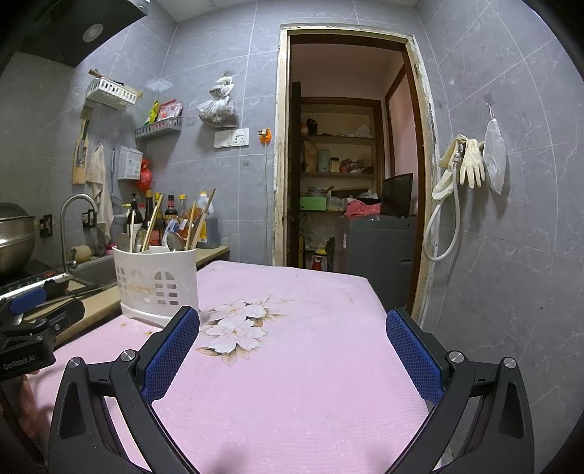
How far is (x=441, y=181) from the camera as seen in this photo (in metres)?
0.761

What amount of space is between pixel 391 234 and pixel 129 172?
1495mm

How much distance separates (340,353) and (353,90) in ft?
8.015

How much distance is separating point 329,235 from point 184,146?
1624 millimetres

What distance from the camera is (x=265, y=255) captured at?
3.337 feet

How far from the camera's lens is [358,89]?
186.3cm

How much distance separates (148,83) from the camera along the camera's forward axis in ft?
2.782

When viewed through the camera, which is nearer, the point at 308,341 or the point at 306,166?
the point at 308,341

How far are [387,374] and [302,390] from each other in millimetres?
106

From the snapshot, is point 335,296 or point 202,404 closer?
point 202,404

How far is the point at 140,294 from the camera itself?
0.307 meters

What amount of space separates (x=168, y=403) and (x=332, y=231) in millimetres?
2156

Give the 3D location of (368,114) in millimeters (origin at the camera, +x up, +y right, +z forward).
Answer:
(1381, 849, 2017)

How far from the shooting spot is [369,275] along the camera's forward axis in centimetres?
133.7

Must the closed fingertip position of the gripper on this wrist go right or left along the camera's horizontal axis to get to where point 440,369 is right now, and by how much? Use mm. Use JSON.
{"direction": "right", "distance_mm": 51}

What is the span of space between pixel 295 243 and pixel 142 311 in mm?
1512

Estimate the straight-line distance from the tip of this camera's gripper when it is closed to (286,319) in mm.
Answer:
264

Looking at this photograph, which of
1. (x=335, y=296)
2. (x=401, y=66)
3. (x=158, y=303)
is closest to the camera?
(x=158, y=303)

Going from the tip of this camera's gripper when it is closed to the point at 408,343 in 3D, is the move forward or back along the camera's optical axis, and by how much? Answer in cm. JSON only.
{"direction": "back", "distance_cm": 5.0}

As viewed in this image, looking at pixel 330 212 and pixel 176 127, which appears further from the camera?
pixel 330 212

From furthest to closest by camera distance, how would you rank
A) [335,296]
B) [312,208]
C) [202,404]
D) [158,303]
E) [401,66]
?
[312,208] > [401,66] > [335,296] > [158,303] > [202,404]

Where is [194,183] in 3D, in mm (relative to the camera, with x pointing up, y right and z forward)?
(293, -463, 997)

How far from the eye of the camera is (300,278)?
1.905 ft

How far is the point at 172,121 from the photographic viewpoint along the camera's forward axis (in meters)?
0.866

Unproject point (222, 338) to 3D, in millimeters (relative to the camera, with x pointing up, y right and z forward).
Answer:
(-139, -98, 299)

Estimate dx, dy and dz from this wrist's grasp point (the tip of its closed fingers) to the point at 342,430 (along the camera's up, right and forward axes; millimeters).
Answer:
(-135, 47, 18)

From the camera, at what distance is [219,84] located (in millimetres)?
831
